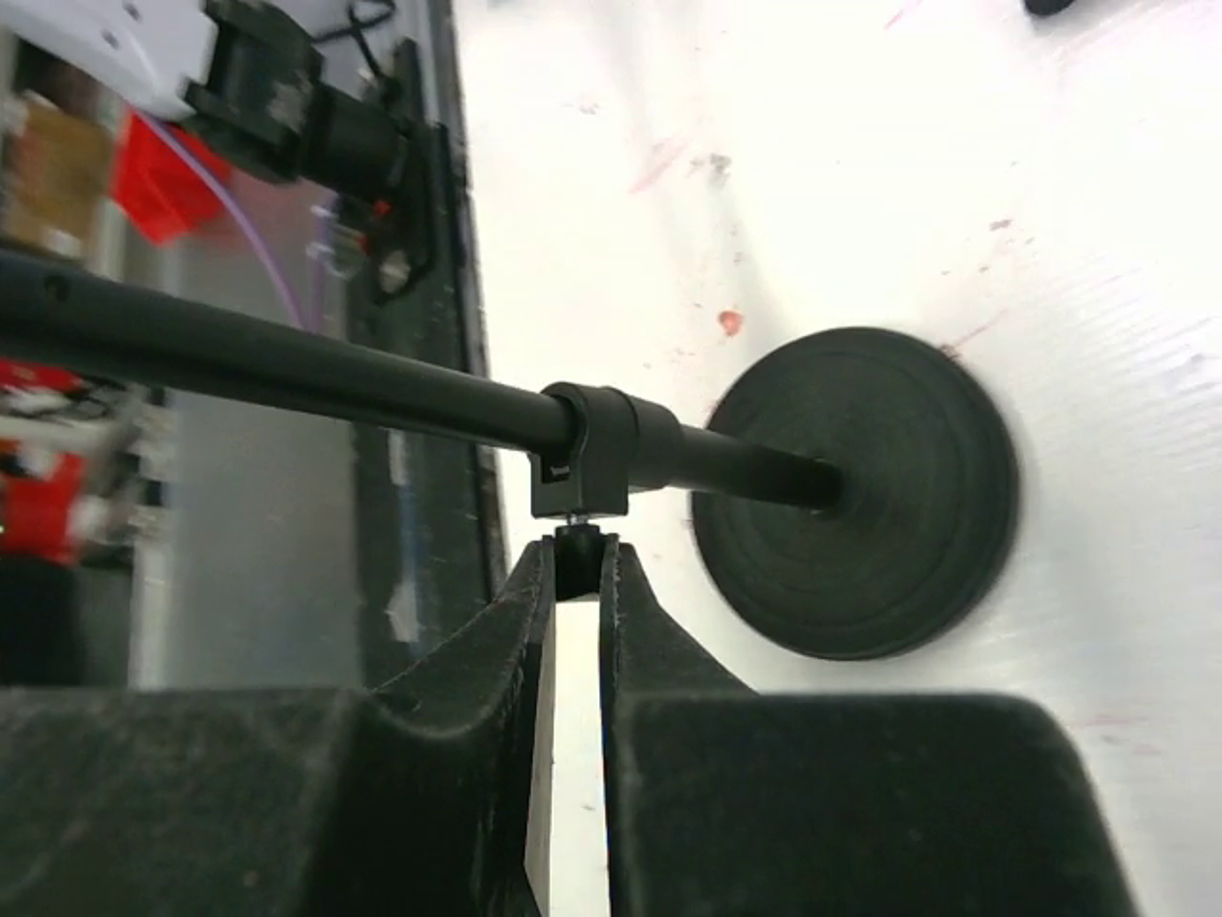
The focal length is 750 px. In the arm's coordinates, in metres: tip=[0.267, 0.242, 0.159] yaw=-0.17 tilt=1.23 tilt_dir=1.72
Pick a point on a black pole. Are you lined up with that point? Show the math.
Black pole: at (73, 319)
Spot straight below the gripper: (867, 589)
Error right in the picture: about 0.005 m (measured parallel to the ground, though from here the point appears left of the landing spot)
Error up in the picture: about 0.021 m
Picture right, in the arm's axes = (cos(yaw), sin(yaw)) = (cos(-0.17), sin(-0.17)) = (0.986, -0.169)
Picture up, in the arm's axes = (-sin(yaw), cos(yaw)) = (0.169, 0.986)
Move = error right * picture right + error up * picture up = 0.005 * (0.986, -0.169) + 0.021 * (0.169, 0.986) = (0.008, 0.020) m
Goal = tip + move = (0.267, 0.242) + (0.008, 0.020) = (0.275, 0.262) m
Distance to move = sqrt(0.008^2 + 0.020^2) = 0.022 m
Lined up (within 0.02 m)? 0.022 >= 0.02, so no
